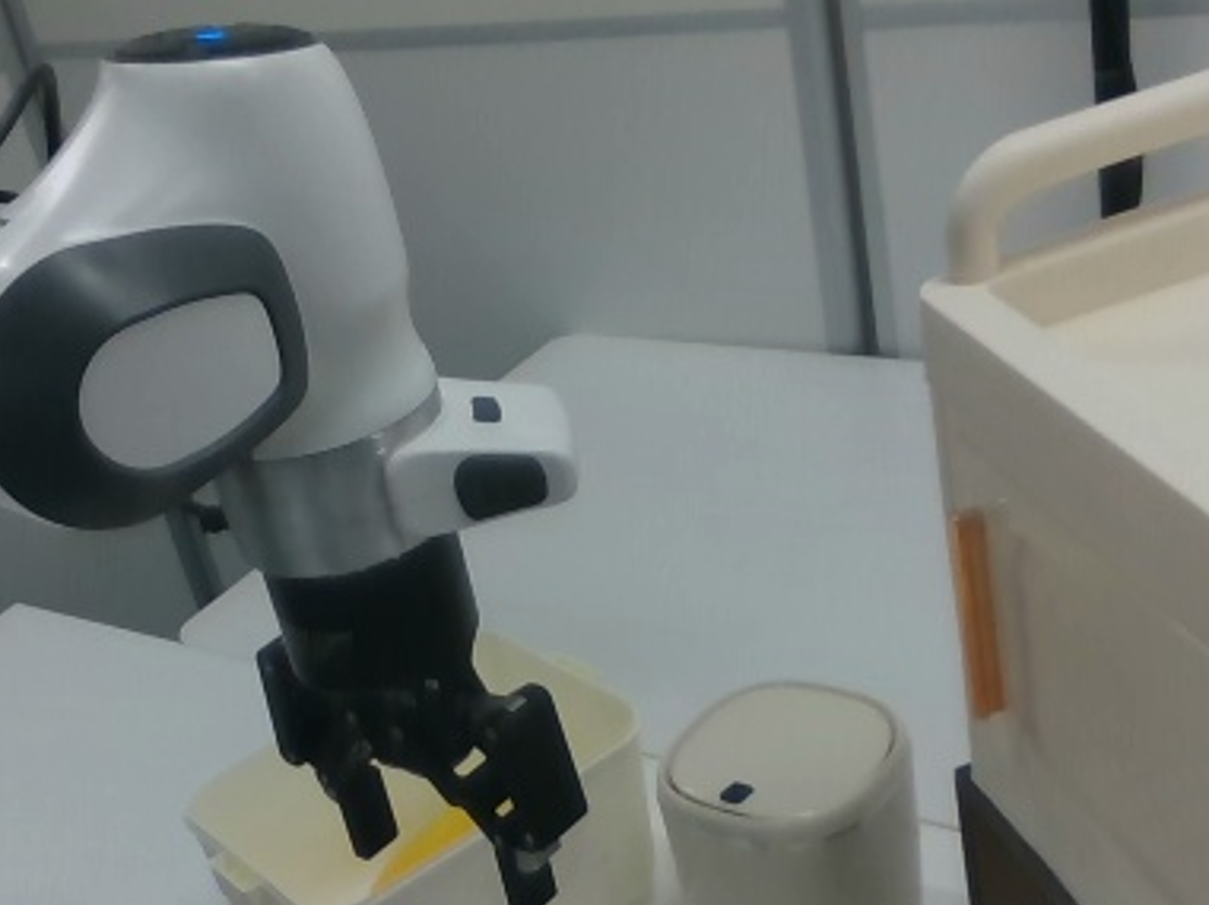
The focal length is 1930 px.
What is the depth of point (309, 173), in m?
0.61
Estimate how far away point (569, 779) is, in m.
0.73
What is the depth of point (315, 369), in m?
0.64
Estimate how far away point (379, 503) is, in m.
0.67
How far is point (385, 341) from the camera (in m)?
0.65
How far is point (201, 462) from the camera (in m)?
0.60
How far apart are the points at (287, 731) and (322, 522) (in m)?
0.16
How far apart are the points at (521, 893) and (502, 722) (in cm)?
8.9
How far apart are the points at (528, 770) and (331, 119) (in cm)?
24.1
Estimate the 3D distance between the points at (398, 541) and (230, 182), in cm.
13.9
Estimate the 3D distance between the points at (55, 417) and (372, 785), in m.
0.28
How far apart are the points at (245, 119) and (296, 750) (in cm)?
29.3
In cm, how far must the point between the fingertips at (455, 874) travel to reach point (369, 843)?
4.4
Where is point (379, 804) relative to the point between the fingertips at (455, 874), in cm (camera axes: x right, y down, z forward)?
-3.3, -2.8, 2.0
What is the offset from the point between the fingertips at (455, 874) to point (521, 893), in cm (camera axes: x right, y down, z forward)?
2.7, 0.4, -4.3
